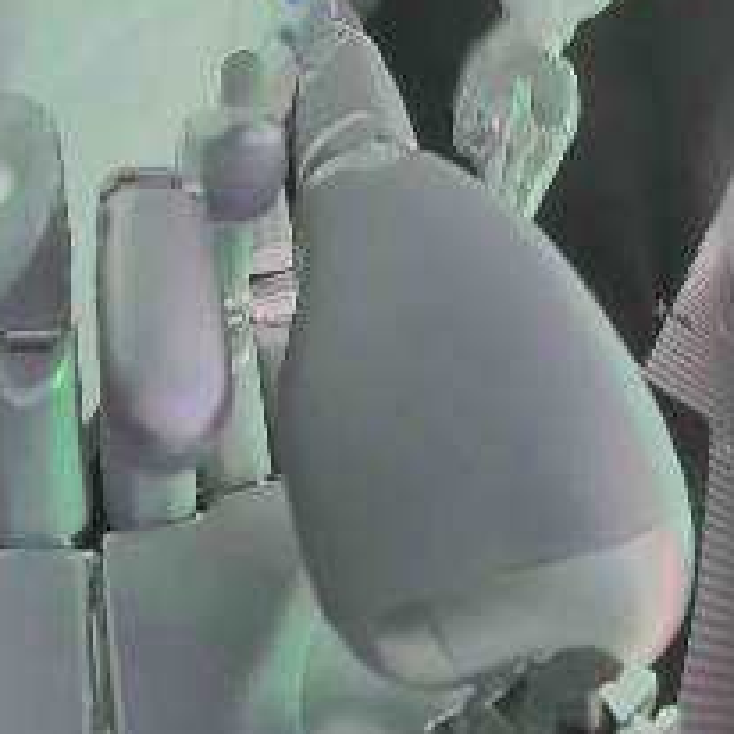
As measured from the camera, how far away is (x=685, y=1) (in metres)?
0.70

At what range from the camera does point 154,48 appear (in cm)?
18.8

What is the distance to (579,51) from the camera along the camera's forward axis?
81.1cm

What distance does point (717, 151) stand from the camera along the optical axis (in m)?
0.89

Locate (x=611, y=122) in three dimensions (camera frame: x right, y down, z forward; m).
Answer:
(0.535, -0.389, 0.897)

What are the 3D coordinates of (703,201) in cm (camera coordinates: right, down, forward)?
(82.8, -26.8, 98.1)

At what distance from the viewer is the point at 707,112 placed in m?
0.84

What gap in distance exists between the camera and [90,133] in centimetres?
17.4

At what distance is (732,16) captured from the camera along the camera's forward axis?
69.8 cm

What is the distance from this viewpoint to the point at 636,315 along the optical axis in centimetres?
121.3

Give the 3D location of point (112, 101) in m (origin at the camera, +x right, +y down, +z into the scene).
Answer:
(-0.113, -0.087, 0.178)

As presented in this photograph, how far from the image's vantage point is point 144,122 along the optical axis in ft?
0.70
